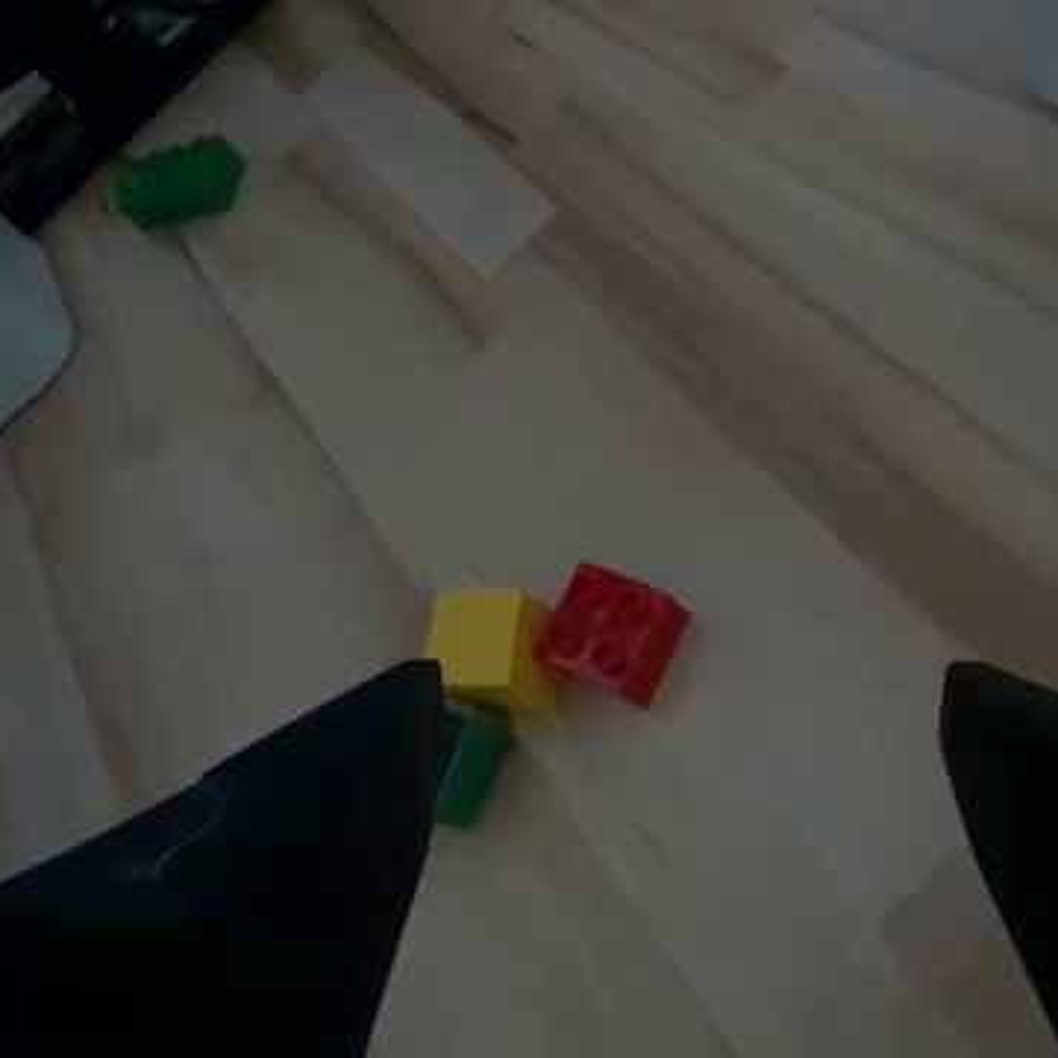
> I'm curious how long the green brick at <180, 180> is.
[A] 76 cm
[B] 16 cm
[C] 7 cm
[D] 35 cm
[C] 7 cm
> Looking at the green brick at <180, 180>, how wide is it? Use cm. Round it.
4 cm.
